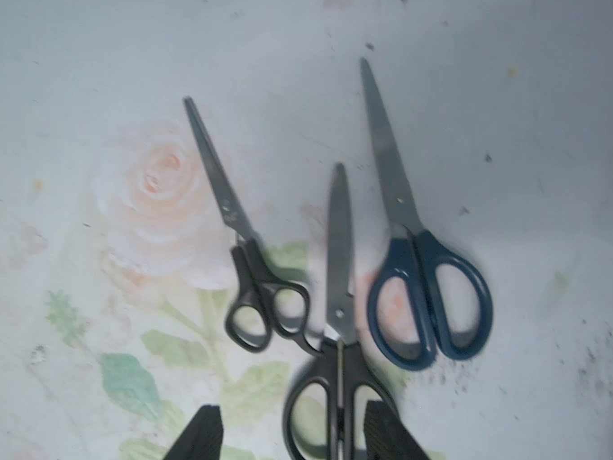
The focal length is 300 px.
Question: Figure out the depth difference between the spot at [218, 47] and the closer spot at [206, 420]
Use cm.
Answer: 11.2 cm

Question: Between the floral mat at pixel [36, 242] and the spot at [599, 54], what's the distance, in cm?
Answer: 36.1 cm

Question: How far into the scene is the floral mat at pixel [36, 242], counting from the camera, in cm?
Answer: 18.9 cm

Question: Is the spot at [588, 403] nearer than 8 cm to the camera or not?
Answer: No

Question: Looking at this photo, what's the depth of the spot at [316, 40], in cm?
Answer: 19.2 cm

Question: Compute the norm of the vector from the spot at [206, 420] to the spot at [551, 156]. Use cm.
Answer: 21.7 cm

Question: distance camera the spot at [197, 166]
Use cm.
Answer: 19.0 cm

